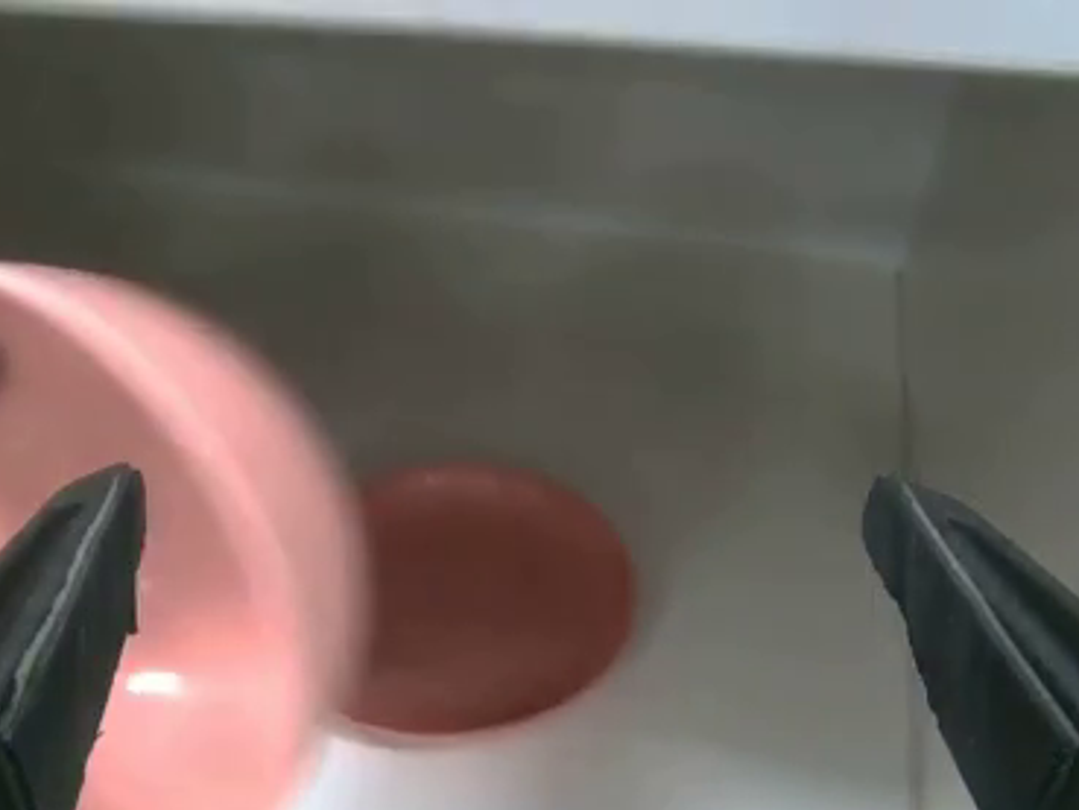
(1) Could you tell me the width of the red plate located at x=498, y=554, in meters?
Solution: Approximately 0.117 meters
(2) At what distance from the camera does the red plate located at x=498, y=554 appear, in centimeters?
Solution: Approximately 45.1 centimeters
